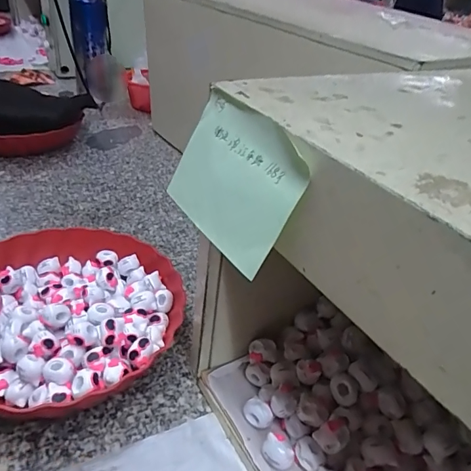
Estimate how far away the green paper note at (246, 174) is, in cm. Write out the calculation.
Edges: (273, 121), (207, 238)
Physical size ≈ 7.5 cm
Size in the image = √((273 − 207)² + (238 − 121)²) = 134 px
Focal length ≈ 430 px
Distance = focal length × physical size ÷ size in the image = 430 × 7.5 ÷ 134 = 24.1 cm
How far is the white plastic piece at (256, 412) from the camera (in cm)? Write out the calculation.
Edges: (244, 404), (271, 422)
Physical size ≈ 2.8 cm
Size in the image = √((271 − 244)² + (422 − 404)²) = 32 px
Distance = focal length × physical size ÷ size in the image = 430 × 2.8 ÷ 32 = 37.6 cm
